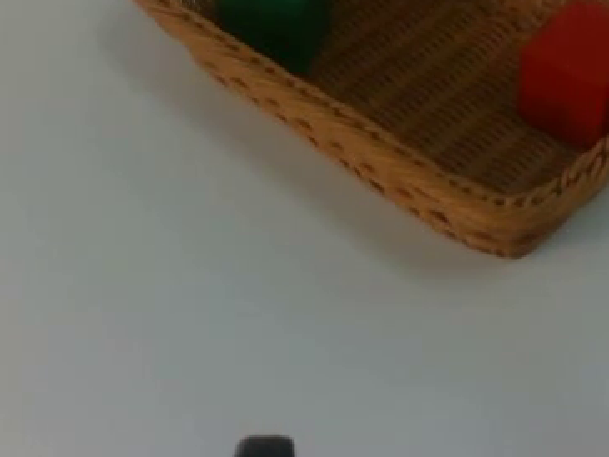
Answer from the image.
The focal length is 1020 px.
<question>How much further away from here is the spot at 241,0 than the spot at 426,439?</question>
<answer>Approximately 0.103m.</answer>
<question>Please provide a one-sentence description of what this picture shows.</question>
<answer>The picture shows part of a brown woven basket holding a green block and a red block on a pale surface, with a small dark object at the bottom edge.</answer>
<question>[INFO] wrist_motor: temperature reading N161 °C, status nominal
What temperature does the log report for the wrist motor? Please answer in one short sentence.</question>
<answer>The log reports a wrist motor temperature of N161 °C.</answer>
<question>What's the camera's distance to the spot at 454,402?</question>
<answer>Approximately 0.446m.</answer>
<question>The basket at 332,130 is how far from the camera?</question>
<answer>Approximately 0.476m.</answer>
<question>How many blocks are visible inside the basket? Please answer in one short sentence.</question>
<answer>Two blocks are visible inside the basket.</answer>
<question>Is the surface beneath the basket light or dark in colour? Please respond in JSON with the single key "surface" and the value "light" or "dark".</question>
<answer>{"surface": "light"}</answer>
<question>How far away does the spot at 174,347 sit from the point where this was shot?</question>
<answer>Approximately 0.473m.</answer>
